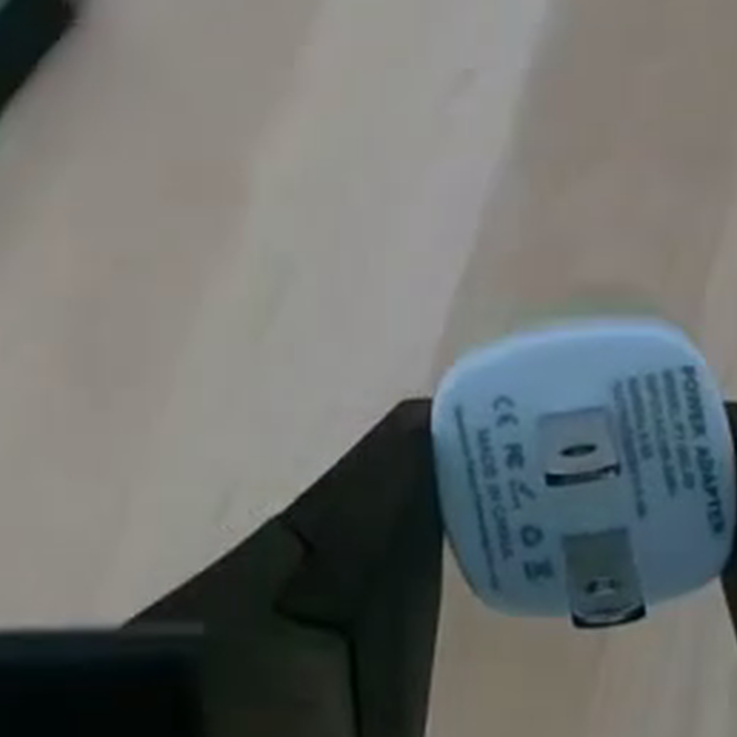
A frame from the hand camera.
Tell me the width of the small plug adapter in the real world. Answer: 2.8 centimeters
